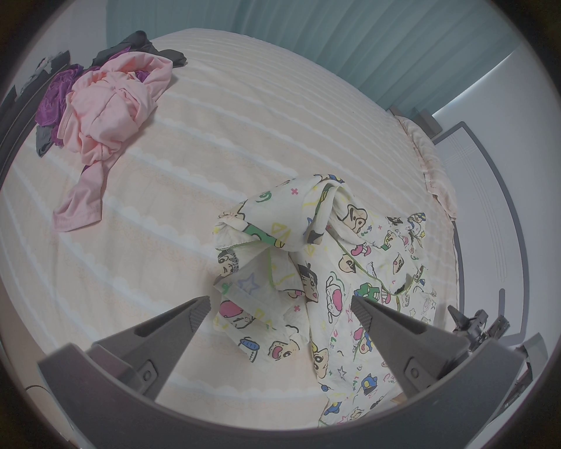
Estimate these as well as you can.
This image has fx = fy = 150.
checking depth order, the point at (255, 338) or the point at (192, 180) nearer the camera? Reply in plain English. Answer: Between the point at (255, 338) and the point at (192, 180), the lens is nearest to the point at (255, 338).
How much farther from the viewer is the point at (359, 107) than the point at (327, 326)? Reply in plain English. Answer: Measured from the camera, the point at (359, 107) sits behind the point at (327, 326) by 35.0 cm.
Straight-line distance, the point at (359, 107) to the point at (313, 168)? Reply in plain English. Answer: As the crow flies, the point at (359, 107) to the point at (313, 168) is 58.4 cm.
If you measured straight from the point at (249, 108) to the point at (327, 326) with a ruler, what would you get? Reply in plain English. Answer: The distance from the point at (249, 108) to the point at (327, 326) is 39.6 cm.
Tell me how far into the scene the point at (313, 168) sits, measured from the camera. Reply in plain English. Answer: The z-distance from the camera to the point at (313, 168) is 25.5 cm.
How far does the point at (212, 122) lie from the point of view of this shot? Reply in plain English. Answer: The range from the camera to the point at (212, 122) is 21.4 cm.
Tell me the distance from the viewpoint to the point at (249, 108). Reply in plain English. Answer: The point at (249, 108) is at a depth of 25.5 cm.
